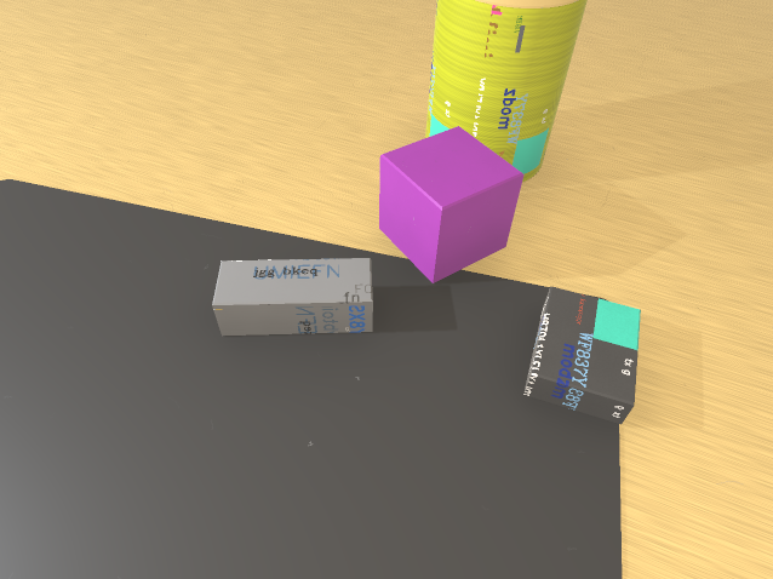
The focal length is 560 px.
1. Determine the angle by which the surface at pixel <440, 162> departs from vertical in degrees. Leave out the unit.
90
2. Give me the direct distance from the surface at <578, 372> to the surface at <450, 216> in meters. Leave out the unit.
0.09
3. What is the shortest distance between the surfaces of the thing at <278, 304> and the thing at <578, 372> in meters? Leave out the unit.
0.07
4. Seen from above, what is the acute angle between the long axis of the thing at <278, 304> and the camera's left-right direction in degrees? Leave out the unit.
3
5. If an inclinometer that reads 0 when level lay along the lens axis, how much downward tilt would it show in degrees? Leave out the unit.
48
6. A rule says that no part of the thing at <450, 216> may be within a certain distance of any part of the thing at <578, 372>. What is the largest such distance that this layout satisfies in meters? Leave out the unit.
0.04
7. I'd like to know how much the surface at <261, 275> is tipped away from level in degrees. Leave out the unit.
0
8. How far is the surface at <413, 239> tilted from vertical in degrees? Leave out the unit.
0
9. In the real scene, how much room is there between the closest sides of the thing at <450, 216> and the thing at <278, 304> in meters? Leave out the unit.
0.03
